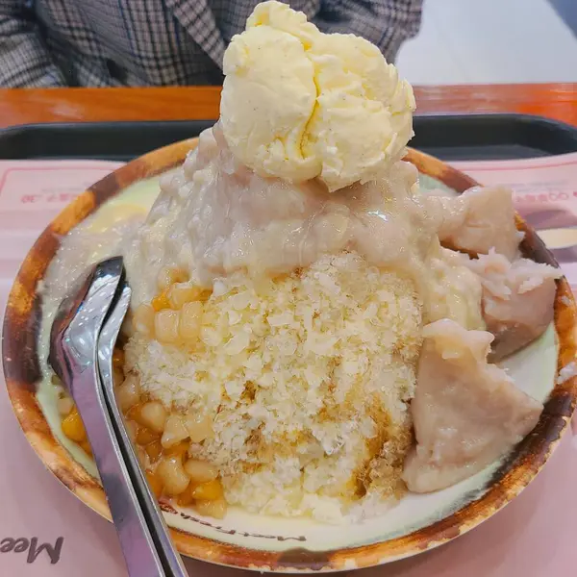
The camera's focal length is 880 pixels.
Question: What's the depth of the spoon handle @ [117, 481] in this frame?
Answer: approx. 270 millimeters

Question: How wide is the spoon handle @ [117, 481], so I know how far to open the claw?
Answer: approx. 8 millimeters

